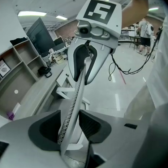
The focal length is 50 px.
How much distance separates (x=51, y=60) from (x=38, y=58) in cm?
368.0

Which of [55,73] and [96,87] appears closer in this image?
[55,73]

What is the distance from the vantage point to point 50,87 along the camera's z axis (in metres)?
0.46

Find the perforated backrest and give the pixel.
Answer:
(77, 88)

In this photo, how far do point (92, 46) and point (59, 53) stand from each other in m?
3.45

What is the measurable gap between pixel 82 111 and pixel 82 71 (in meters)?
0.10

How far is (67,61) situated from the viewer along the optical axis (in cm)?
283.5

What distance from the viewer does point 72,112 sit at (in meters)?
0.10

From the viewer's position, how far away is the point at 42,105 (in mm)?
382

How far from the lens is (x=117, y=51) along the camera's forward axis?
2.23 meters

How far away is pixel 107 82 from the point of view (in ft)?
4.06

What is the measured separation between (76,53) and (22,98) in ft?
2.72

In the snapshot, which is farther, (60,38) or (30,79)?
(60,38)

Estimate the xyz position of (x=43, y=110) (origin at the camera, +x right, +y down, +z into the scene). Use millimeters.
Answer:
(-629, 451, 677)

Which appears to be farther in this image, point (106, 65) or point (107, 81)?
point (106, 65)

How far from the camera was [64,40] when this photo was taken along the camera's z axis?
2.01m

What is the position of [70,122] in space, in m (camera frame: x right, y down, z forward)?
(-0.018, 0.060, 0.071)

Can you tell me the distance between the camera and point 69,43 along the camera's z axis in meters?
2.10
